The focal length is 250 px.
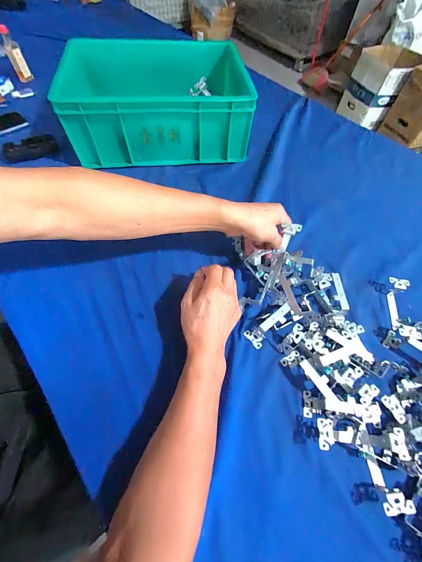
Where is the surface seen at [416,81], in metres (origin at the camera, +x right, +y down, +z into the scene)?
(1.244, -1.208, 1.459)

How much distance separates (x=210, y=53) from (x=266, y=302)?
66.8cm

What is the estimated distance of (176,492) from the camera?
0.234 meters

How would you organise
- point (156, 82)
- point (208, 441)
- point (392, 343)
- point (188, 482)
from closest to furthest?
point (188, 482), point (208, 441), point (392, 343), point (156, 82)

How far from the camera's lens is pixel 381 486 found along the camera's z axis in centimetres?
29.0

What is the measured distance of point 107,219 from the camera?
12.27 inches

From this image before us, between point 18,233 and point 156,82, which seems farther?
point 156,82

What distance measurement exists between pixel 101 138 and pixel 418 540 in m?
0.789

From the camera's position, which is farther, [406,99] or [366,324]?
[406,99]

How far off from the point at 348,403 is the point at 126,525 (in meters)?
0.280

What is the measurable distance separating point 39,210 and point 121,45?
23.77 inches

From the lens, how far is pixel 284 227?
421 millimetres

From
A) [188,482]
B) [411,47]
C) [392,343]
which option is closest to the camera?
[188,482]

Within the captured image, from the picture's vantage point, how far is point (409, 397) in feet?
1.105

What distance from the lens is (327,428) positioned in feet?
0.993

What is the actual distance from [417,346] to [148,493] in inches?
15.90

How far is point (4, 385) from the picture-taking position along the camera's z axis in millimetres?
428

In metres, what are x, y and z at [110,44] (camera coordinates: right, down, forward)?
(-0.238, -0.567, 0.605)

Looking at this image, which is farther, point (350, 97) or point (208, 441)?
point (350, 97)

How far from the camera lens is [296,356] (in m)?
0.371

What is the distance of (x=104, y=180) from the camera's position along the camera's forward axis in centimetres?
30.2

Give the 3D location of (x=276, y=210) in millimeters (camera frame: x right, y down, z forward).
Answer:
(106, -112, 393)

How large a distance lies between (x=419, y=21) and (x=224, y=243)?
2.495m
